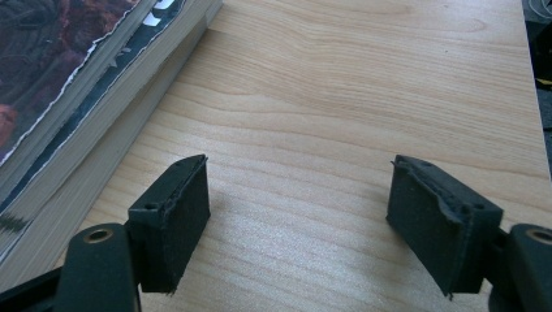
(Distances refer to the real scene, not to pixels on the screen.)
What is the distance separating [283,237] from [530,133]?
0.387 feet

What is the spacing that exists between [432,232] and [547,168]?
86mm

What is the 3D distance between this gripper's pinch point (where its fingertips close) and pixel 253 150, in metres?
0.02

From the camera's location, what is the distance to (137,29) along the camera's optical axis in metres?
0.12

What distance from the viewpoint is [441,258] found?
0.07 m

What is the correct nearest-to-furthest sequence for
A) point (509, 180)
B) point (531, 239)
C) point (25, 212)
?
point (531, 239) → point (25, 212) → point (509, 180)

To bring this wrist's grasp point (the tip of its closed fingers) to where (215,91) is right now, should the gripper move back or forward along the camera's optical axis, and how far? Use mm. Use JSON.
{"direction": "forward", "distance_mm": 23}

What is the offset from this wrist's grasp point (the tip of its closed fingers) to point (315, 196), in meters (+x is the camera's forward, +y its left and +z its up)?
(-0.003, -0.007, -0.009)

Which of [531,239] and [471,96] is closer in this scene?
[531,239]

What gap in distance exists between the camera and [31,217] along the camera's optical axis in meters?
0.09

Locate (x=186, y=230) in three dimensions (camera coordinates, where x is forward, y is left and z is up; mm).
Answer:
(74, 23, -20)

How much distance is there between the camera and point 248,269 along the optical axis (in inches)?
3.80

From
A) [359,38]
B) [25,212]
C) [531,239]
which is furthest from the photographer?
[359,38]

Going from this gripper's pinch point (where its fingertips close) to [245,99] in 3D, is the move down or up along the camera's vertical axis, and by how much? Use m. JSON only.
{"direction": "up", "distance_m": 0.033}

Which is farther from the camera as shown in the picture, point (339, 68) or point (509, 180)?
point (339, 68)

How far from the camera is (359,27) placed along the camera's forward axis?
15.9cm

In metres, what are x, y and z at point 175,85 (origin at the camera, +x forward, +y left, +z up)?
(0.138, 0.049, 0.035)

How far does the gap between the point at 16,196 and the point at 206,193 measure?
0.05 m

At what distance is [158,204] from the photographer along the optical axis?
0.206ft

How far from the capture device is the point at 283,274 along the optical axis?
96 mm

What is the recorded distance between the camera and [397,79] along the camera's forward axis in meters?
0.14

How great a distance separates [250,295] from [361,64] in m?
0.12

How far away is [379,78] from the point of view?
140mm

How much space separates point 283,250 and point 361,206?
0.03m

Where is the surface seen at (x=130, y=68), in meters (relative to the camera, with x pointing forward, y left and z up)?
(0.105, 0.054, 0.033)

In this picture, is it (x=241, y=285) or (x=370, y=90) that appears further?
(x=370, y=90)

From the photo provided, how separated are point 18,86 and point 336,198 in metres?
0.12
